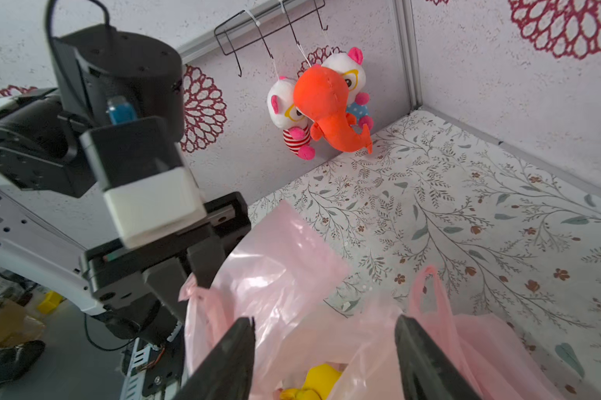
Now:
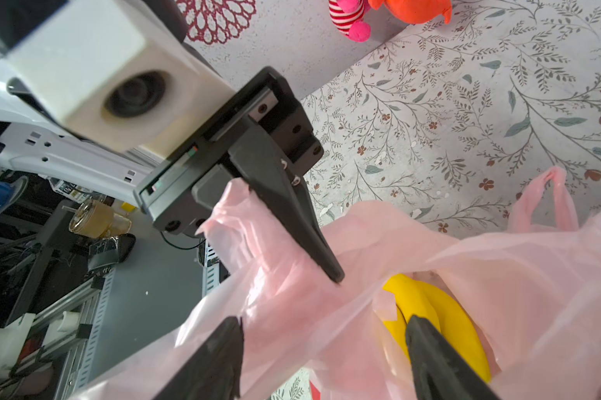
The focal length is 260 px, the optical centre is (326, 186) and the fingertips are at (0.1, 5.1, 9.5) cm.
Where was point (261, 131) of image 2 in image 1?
[217, 239]
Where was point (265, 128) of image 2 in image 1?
[218, 233]
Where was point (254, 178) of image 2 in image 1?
[201, 276]
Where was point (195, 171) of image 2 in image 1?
[149, 258]
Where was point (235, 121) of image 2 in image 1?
[199, 224]
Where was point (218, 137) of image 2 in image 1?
[181, 233]
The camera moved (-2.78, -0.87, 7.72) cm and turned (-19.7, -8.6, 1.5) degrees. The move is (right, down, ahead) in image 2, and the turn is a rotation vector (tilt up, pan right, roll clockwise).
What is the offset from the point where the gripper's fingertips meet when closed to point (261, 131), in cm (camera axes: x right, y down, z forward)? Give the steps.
In image 1: (217, 239)
Lens distortion: small, but non-square pixels can throw off triangulation
Depth by eye ≈ 13.1 cm
Right of the camera ≈ -3.3 cm
Down from the camera ≈ -2.6 cm
Offset = (right, down, depth) - fingertips = (-3.3, -2.6, 13.1) - (0.1, 5.1, 9.5) = (-3.4, -7.7, 3.6) cm
Would closing now pinch that exact spot? no
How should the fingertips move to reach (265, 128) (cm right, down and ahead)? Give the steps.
In image 1: (218, 233)
Lens distortion: small, but non-square pixels can throw off triangulation
Depth by eye ≈ 15.6 cm
Right of the camera ≈ -3.7 cm
Down from the camera ≈ -3.2 cm
Offset = (right, down, depth) - fingertips = (-3.7, -3.2, 15.6) - (0.1, 5.1, 9.5) = (-3.8, -8.3, 6.1) cm
Would closing now pinch that exact spot? no
